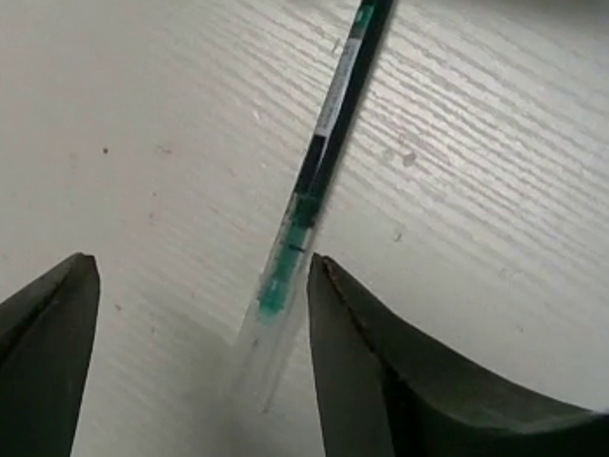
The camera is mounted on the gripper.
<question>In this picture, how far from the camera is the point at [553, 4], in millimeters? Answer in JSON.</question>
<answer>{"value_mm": 198}</answer>
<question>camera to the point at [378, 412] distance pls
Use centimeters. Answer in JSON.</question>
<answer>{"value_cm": 8.4}</answer>
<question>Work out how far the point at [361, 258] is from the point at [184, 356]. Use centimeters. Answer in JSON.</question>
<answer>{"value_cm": 6.3}</answer>
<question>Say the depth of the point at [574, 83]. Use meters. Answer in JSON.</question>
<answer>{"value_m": 0.196}</answer>
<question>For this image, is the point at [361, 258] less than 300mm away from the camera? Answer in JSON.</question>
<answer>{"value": true}</answer>
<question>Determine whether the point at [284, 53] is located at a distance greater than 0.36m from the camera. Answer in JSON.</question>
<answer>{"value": false}</answer>
